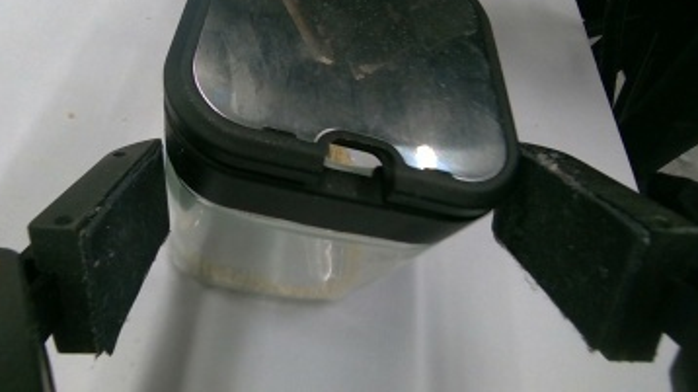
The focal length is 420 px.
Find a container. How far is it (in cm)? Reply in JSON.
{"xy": [342, 149], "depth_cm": 8.2}
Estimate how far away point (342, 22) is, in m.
0.095
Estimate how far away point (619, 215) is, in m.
0.067
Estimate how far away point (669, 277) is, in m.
0.065
